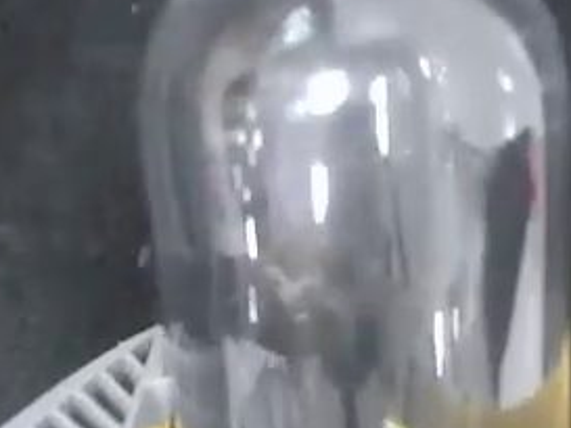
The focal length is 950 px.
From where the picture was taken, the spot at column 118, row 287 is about 5.0 in away.
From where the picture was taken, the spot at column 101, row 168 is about 4.8 in away.
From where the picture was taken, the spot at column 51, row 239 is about 4.8 in away.
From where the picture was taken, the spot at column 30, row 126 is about 4.7 in away.
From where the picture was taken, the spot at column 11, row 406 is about 4.9 in away.
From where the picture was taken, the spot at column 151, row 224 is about 4.9 in away.
